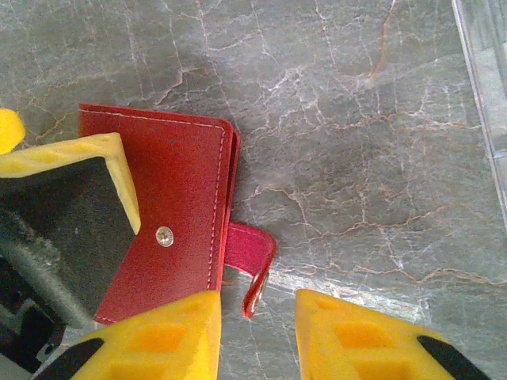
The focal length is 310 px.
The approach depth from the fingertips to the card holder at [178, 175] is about 0.047 m.
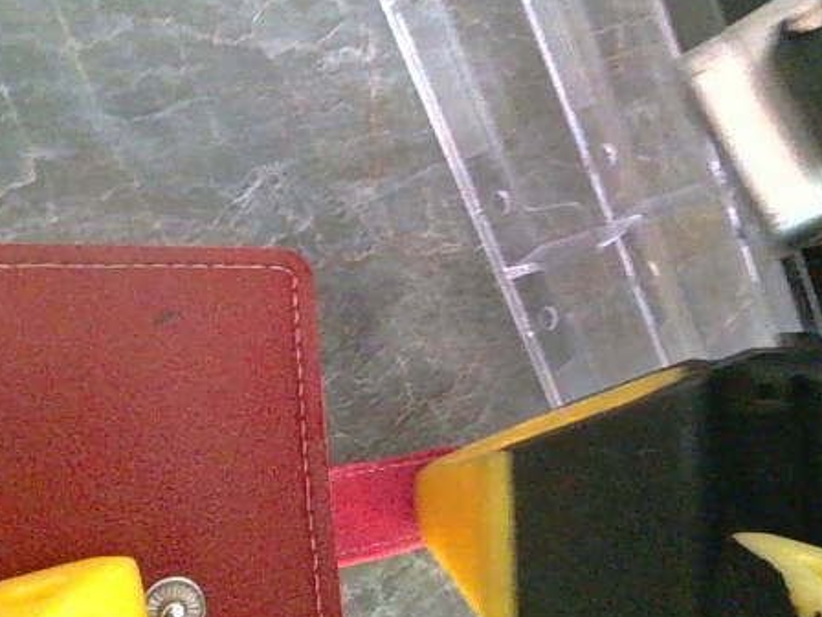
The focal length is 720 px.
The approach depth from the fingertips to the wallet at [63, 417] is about 0.009 m.
